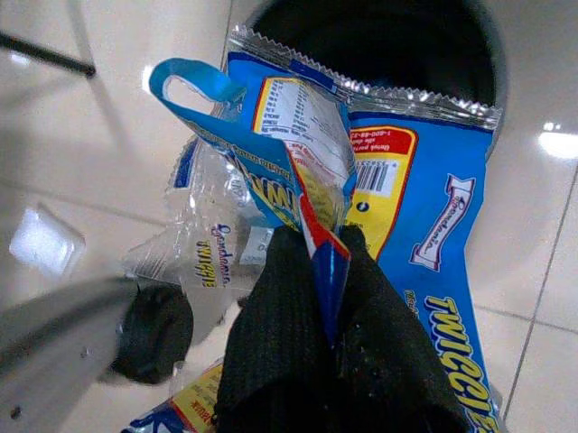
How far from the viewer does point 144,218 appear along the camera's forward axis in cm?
71.1

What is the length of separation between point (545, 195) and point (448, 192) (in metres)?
0.491

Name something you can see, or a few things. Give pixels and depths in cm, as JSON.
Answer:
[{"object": "blue snack bag", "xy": [362, 208], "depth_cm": 12.5}]

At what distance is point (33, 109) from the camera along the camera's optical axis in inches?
31.26

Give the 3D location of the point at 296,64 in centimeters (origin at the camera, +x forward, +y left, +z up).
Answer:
(12.4, -0.3, 5.0)

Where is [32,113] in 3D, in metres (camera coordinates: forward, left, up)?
(0.797, 0.559, 0.217)

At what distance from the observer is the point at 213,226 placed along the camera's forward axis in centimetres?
11.9

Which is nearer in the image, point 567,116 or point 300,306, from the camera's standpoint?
point 300,306

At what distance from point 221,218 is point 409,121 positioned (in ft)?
0.243

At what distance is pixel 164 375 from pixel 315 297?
298 millimetres

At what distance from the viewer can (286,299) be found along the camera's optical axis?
0.207 feet

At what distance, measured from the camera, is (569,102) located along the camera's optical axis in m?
0.497

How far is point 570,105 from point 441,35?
0.922 feet

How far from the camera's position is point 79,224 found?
0.766 m

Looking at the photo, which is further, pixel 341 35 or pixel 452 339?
pixel 341 35

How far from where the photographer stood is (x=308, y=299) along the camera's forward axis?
0.211ft

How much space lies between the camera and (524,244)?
0.521 meters

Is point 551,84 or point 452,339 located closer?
point 452,339
